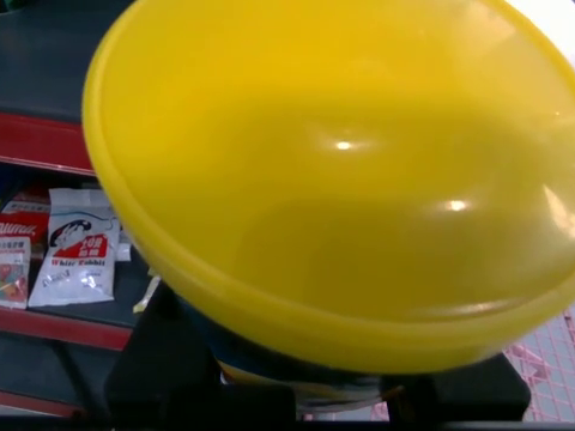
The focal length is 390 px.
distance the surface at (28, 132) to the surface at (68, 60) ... 96 millimetres
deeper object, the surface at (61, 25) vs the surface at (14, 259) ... The surface at (14, 259)
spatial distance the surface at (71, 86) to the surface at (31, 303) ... 451 millimetres
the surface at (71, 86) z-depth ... 326 millimetres
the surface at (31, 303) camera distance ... 614 millimetres
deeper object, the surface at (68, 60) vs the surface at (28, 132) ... The surface at (68, 60)
